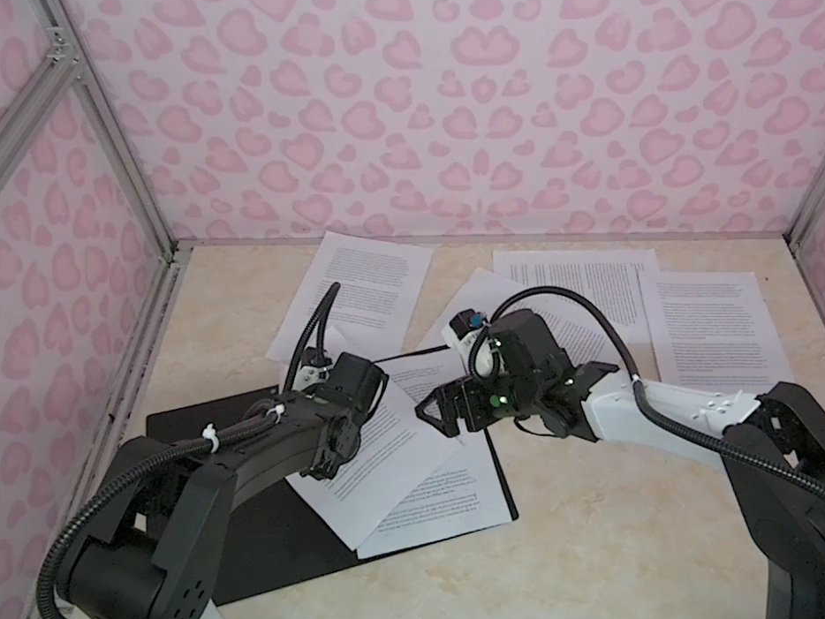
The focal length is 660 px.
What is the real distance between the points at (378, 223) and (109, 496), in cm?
85.7
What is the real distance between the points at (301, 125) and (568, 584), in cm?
79.5
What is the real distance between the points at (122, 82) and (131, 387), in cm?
47.8
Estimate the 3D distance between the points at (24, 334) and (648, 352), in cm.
91.3
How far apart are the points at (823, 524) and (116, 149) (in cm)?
108.9
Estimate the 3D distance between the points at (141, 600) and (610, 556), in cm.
60.7
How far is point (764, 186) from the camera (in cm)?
119.0
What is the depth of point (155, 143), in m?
1.099
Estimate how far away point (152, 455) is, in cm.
49.4
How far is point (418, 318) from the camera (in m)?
1.123
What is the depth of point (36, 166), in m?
0.910
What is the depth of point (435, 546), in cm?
87.3
